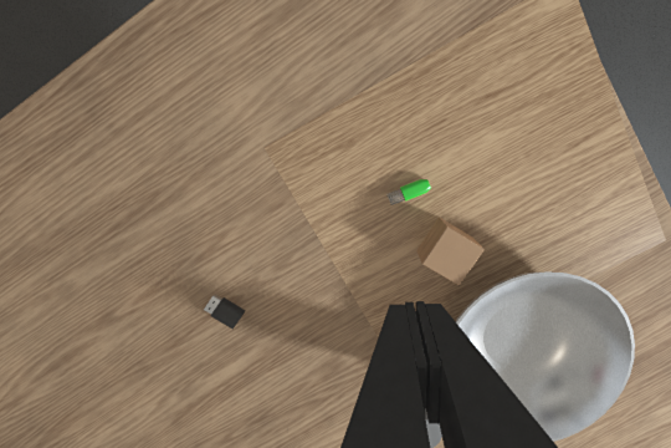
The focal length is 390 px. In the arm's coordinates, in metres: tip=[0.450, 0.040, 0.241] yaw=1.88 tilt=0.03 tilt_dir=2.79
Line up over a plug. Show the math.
Plug: at (409, 191)
Going straight down, the gripper lands at: (377, 179)
Offset right in the picture ≈ 0.031 m
Offset up in the picture ≈ -0.010 m
Picture right, in the arm's axes = (cos(yaw), sin(yaw)) = (cos(1.88), sin(1.88)) = (-0.304, 0.953)
Picture up, in the arm's axes = (-sin(yaw), cos(yaw)) = (-0.953, -0.304)
Move = offset right × picture right + offset up × picture up = 0.031 × (-0.304, 0.953) + (-0.010) × (-0.953, -0.304) = (0.000, 0.033) m
New position = tip + move = (0.450, 0.040) + (0.000, 0.033) = (0.450, 0.073) m
Distance to move = √(0.000² + 0.033²) = 0.033 m
Lined up to begin with (within 0.02 m)? 0.033 ≥ 0.02, so no
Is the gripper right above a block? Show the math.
Block: at (449, 252)
Going straight down, the gripper lands at: (377, 179)
Offset right in the picture ≈ 0.067 m
Offset up in the picture ≈ -0.064 m
Picture right, in the arm's axes = (cos(yaw), sin(yaw)) = (cos(1.88), sin(1.88)) = (-0.304, 0.953)
Picture up, in the arm's axes = (-sin(yaw), cos(yaw)) = (-0.953, -0.304)
Move = offset right × picture right + offset up × picture up = 0.067 × (-0.304, 0.953) + (-0.064) × (-0.953, -0.304) = (0.041, 0.083) m
New position = tip + move = (0.450, 0.040) + (0.041, 0.083) = (0.491, 0.123) m
Distance to move = √(0.041² + 0.083²) = 0.093 m
Lined up (within 0.02 m)? 0.093 ≥ 0.02, so no
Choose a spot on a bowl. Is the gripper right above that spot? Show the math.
Bowl: at (554, 346)
Going straight down, the gripper lands at: (377, 179)
Offset right in the picture ≈ 0.201 m
Offset up in the picture ≈ -0.192 m
Picture right, in the arm's axes = (cos(yaw), sin(yaw)) = (cos(1.88), sin(1.88)) = (-0.304, 0.953)
Picture up, in the arm's axes = (-sin(yaw), cos(yaw)) = (-0.953, -0.304)
Move = offset right × picture right + offset up × picture up = 0.201 × (-0.304, 0.953) + (-0.192) × (-0.953, -0.304) = (0.122, 0.250) m
New position = tip + move = (0.450, 0.040) + (0.122, 0.250) = (0.572, 0.290) m
Distance to move = √(0.122² + 0.250²) = 0.278 m
Lined up (within 0.02 m)? 0.278 ≥ 0.02, so no
